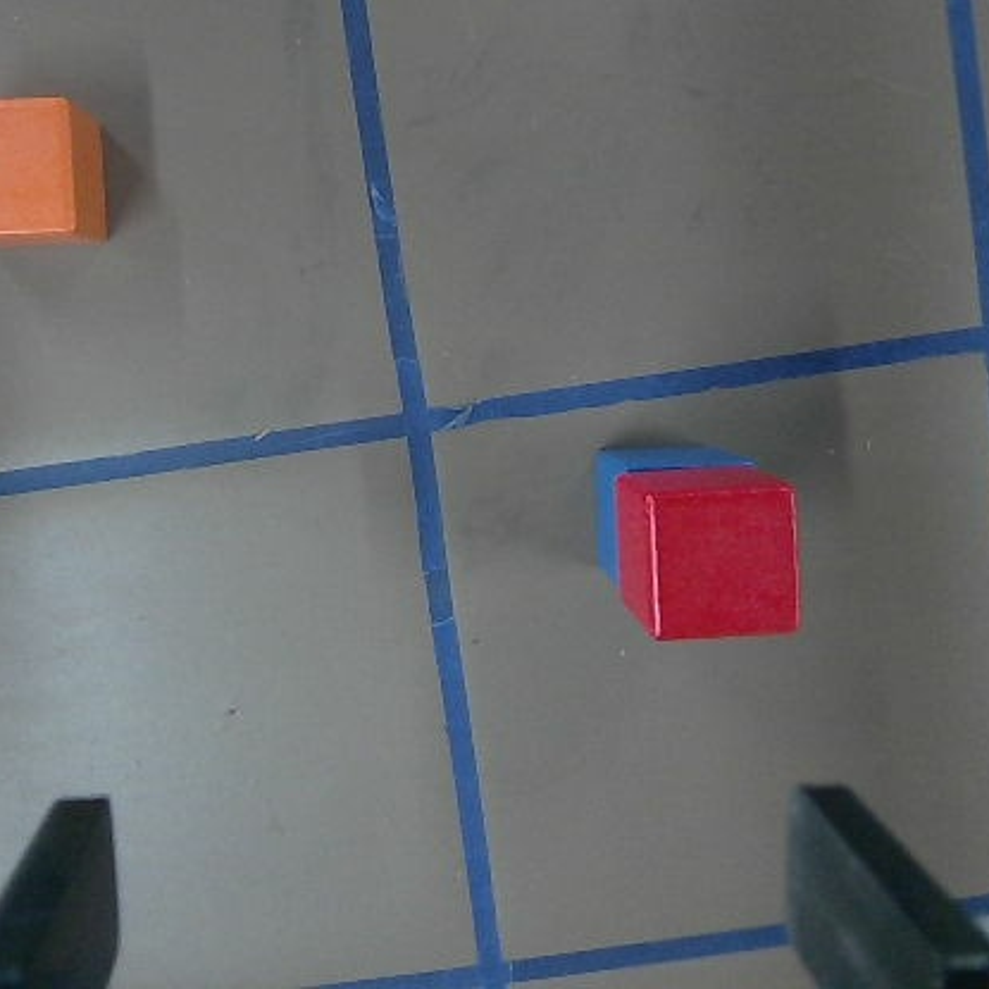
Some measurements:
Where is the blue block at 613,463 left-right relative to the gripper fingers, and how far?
Right by 0.084 m
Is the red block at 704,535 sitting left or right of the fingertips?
Right
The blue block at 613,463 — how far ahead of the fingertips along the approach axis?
0.270 m
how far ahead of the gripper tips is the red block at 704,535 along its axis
0.196 m
